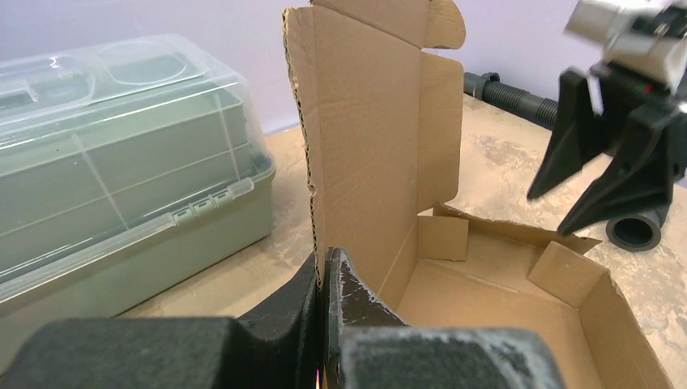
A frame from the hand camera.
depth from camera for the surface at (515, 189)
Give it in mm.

538

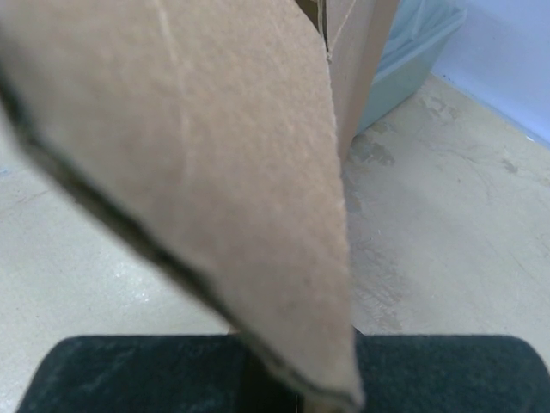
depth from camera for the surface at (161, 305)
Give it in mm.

339

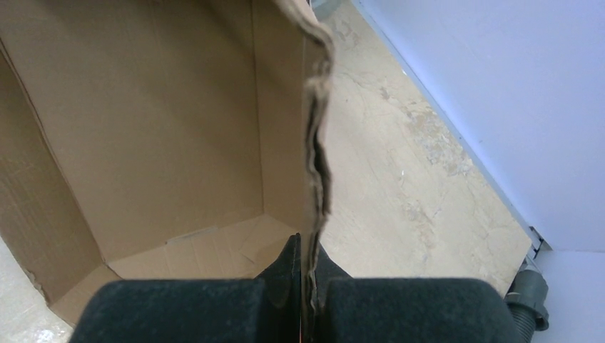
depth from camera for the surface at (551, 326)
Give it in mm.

506

